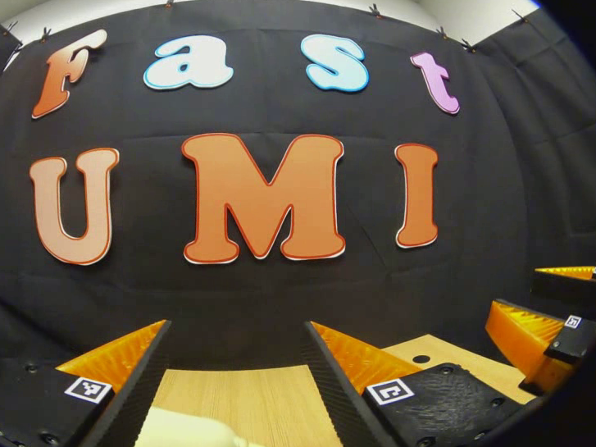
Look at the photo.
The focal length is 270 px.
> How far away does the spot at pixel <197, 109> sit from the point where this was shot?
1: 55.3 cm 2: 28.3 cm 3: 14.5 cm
1
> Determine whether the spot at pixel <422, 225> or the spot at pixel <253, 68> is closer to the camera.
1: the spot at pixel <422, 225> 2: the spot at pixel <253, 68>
2
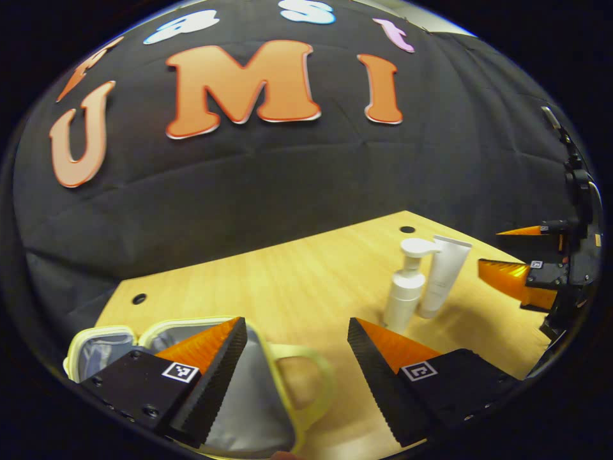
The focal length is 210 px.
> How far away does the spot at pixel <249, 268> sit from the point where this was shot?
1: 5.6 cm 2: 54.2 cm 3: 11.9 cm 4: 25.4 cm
2
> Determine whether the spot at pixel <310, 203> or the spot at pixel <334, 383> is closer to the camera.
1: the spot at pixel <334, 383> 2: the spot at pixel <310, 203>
1
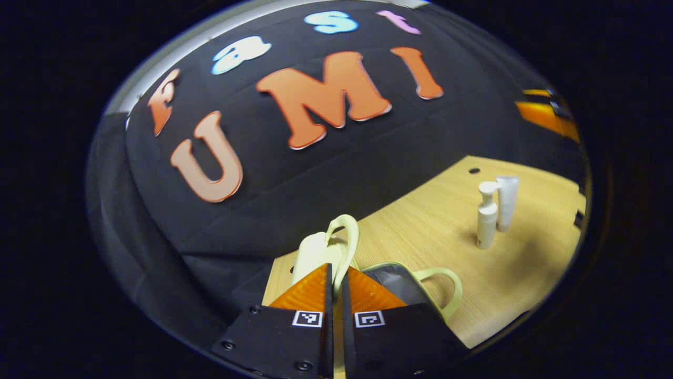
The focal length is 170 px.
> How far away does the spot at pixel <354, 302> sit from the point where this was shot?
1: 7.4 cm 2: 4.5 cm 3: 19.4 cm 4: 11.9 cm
1
